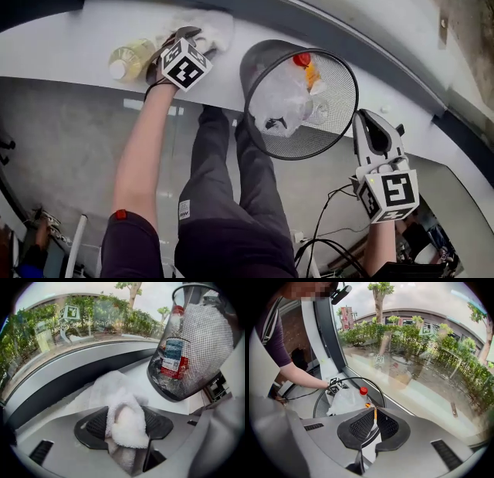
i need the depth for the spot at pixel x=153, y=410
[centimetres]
7.3 cm
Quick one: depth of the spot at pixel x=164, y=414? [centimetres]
5.6 cm
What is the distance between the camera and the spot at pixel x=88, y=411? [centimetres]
6.7 cm
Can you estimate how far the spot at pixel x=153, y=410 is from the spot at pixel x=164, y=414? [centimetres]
1.9 cm
